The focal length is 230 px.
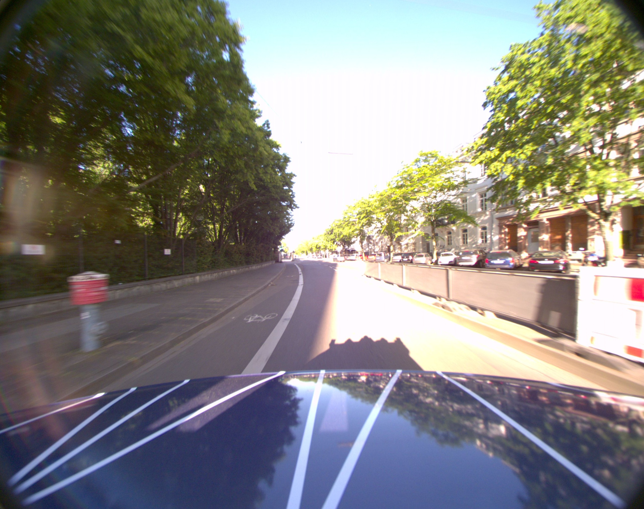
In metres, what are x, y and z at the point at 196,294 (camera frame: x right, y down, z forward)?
(-5.42, 1.60, 9.66)

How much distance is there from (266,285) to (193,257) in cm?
542

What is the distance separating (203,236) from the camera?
15.2 meters

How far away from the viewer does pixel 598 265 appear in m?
13.5

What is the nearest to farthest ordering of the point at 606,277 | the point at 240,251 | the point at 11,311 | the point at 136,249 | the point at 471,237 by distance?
the point at 11,311 → the point at 136,249 → the point at 606,277 → the point at 240,251 → the point at 471,237

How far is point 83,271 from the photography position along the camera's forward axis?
7.43 meters

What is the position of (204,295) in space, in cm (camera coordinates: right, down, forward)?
(-501, 161, 955)

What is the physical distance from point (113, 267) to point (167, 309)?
3.58 meters

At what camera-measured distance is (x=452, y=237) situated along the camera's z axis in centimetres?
2974

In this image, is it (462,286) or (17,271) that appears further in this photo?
(17,271)

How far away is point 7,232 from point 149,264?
437 centimetres

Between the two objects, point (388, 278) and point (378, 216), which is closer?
point (388, 278)

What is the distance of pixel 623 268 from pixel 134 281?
26.9m

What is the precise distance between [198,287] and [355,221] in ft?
122

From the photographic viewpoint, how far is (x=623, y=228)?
599 inches

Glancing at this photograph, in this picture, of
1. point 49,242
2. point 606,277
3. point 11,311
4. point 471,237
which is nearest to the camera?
point 11,311

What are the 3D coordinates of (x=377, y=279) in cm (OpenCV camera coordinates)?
(267, 109, 1108)

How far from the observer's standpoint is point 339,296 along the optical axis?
348 inches

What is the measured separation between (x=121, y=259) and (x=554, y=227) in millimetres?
28735

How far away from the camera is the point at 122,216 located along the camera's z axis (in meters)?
8.01

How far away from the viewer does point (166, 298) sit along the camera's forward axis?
8.62 metres

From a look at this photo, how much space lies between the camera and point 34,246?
251 inches
